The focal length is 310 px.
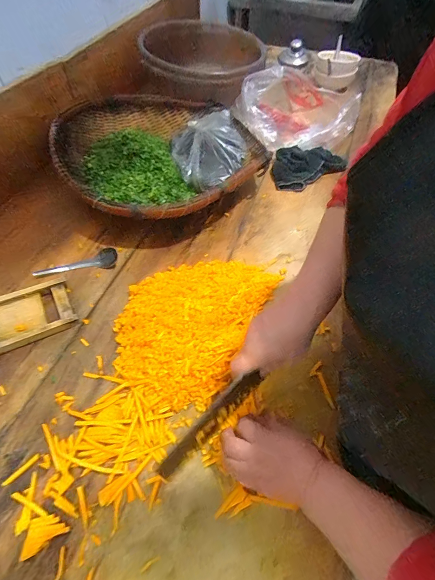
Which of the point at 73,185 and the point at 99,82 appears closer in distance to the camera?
the point at 73,185

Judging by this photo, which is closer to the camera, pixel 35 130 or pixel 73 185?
pixel 73 185

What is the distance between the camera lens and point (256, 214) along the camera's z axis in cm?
73.7

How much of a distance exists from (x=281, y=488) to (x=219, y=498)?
8.3 cm

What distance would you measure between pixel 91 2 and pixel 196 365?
1.217 meters

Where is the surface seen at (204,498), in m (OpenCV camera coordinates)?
(-0.016, 0.263, 0.386)

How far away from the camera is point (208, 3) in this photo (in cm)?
156.3

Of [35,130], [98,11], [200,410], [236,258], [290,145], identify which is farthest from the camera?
[98,11]

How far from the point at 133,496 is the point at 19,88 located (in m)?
0.806

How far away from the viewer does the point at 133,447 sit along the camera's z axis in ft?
1.375

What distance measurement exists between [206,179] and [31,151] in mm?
405

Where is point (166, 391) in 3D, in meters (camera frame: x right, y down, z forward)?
(-0.075, 0.149, 0.450)

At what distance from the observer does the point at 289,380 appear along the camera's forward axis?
47.0cm

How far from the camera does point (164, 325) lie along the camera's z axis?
1.640 ft

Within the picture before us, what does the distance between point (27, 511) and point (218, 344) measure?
0.319 m

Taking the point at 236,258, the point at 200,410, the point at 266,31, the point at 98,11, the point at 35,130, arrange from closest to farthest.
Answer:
the point at 200,410, the point at 236,258, the point at 35,130, the point at 98,11, the point at 266,31

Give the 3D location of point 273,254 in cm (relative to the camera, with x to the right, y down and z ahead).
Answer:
(11.8, -7.5, 64.4)

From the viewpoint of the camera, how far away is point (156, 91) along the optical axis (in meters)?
0.860

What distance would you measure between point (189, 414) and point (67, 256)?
1.358ft

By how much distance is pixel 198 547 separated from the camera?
35.7 cm

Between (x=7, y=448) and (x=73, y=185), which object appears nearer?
(x=7, y=448)

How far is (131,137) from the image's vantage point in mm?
844

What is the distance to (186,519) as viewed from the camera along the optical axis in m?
0.374
